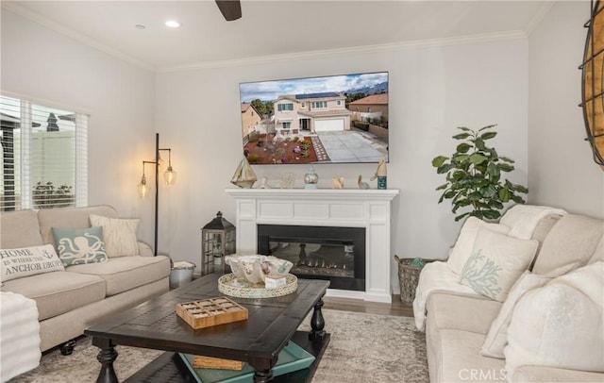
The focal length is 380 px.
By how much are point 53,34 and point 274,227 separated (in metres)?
2.84

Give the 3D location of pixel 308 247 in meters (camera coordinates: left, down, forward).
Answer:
(-0.07, 0.63, 4.26)

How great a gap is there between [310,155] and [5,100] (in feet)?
9.27

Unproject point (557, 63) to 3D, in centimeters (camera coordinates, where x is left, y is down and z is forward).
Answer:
(-198, -99, 297)

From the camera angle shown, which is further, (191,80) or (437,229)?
(191,80)

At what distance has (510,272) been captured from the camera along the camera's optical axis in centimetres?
219

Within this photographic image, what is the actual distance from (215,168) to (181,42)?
1.48 meters

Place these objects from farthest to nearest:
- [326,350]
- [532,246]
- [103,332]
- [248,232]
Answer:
[248,232] → [326,350] → [532,246] → [103,332]

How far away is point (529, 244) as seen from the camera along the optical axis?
2.21m

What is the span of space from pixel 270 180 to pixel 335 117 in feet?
3.58

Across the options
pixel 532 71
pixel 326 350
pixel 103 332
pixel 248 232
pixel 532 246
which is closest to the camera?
pixel 103 332

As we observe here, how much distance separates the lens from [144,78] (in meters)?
4.79

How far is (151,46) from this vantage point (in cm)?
417

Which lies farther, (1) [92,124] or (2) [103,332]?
(1) [92,124]

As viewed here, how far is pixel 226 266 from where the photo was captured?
173 inches

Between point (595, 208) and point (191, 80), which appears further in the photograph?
point (191, 80)

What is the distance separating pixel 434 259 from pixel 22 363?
3523 millimetres

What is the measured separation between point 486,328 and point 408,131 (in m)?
2.63

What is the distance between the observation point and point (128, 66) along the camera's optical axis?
4.54 m

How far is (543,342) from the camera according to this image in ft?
4.11

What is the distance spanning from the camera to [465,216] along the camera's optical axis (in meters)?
3.85

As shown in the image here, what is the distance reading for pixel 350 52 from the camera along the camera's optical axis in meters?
4.24

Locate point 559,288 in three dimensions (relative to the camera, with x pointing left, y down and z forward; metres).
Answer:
(-0.85, 0.32, 1.26)
